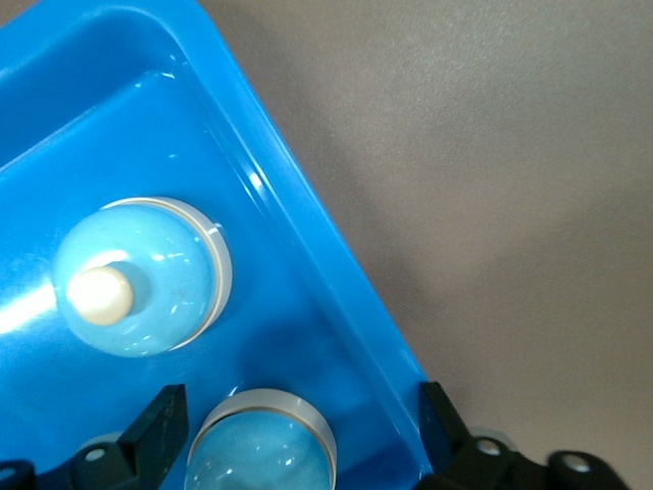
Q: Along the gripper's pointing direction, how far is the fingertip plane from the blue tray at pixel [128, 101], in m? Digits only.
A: 0.011
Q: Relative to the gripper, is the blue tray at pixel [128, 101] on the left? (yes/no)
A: Yes
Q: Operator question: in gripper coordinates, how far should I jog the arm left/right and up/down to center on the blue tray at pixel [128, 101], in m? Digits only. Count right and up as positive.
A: -0.071, 0.119
